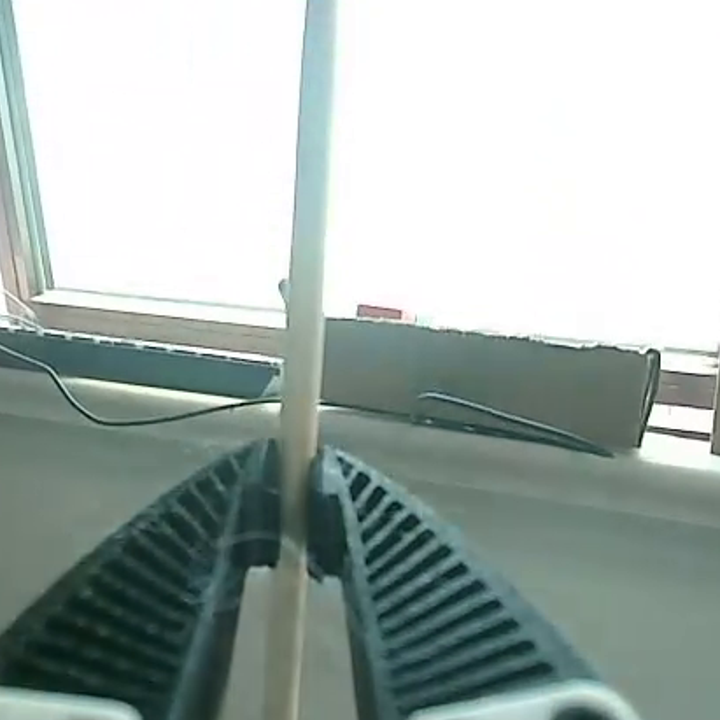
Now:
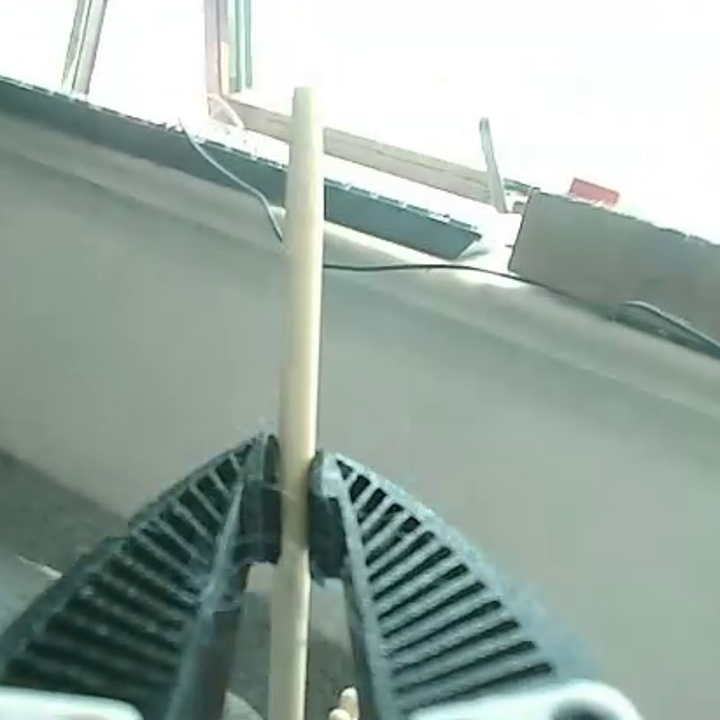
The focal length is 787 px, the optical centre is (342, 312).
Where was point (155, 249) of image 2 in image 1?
out of view
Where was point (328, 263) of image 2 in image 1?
[132, 425]
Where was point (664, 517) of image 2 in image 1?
hidden
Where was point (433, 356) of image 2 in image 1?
hidden
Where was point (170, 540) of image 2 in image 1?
on the gripper
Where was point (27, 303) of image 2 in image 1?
out of view
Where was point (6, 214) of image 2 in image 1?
out of view
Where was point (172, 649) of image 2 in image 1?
on the gripper
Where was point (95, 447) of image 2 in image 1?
out of view
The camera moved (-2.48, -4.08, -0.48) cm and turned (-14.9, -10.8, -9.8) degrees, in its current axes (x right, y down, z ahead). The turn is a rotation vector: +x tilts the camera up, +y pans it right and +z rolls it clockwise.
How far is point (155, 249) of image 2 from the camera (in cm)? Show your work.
In image 1: out of view, so can't triangulate
Depth by eye ≈ 57.4 cm
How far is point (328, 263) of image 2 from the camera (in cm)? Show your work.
In image 1: (132, 425)
Lens distortion: small
With the camera's turn undone = (132, 425) rotated by (14.9, 10.8, 9.8) degrees = (287, 195)
Shift in y = 195 - 263 = -68 px
Pixels from centre = 195 - 312 = -117 px
Depth = (focal length · move down - pixels from centre · move ahead) / shift = (787 · (-4.08) - (-117) · (-0.48)) / (-68) = (-3210.96 - 56.16) / (-68) = -3267.12 / (-68) = 48.0 cm
